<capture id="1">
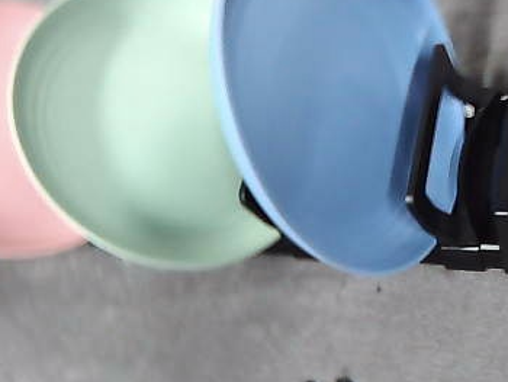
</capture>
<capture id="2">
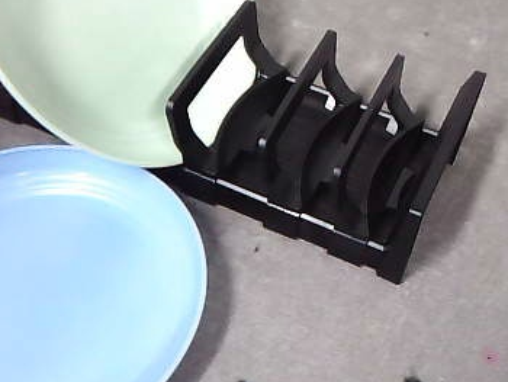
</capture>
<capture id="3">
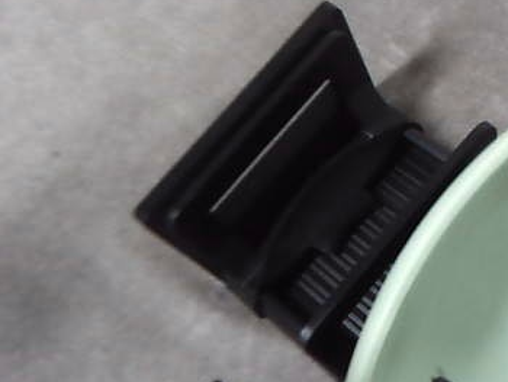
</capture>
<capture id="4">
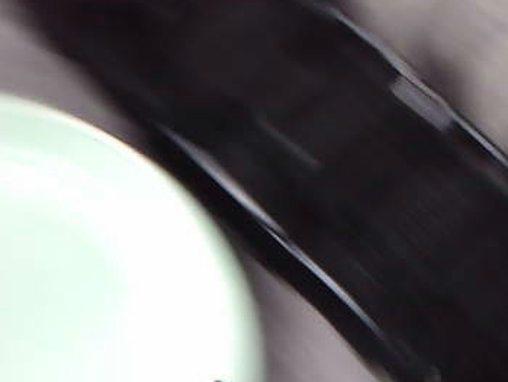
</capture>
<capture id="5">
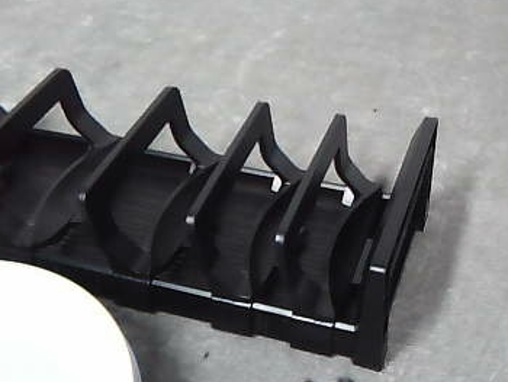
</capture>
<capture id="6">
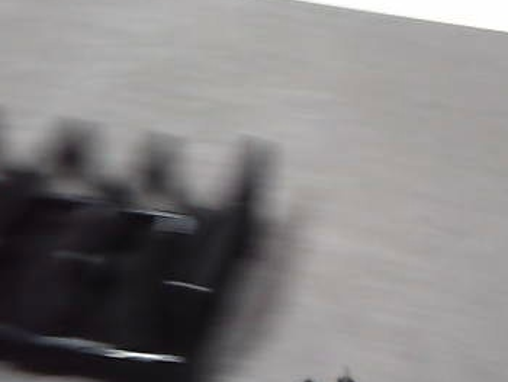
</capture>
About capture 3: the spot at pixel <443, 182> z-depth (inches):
10
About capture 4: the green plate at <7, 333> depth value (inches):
10
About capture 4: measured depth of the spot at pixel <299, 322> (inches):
10
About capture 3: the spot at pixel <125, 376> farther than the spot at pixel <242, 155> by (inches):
2
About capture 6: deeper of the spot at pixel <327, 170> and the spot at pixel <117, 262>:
spot at pixel <327, 170>
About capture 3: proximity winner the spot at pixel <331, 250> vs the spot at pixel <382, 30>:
spot at pixel <331, 250>
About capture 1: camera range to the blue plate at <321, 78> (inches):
15
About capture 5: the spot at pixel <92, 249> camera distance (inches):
15
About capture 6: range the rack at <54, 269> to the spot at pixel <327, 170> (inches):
8
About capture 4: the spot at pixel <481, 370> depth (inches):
9
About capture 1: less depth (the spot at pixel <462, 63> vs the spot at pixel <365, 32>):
spot at pixel <365, 32>
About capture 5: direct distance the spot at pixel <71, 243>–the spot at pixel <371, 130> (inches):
9
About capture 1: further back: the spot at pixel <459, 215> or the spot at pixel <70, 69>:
spot at pixel <70, 69>
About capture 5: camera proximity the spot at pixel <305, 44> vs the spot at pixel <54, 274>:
spot at pixel <54, 274>
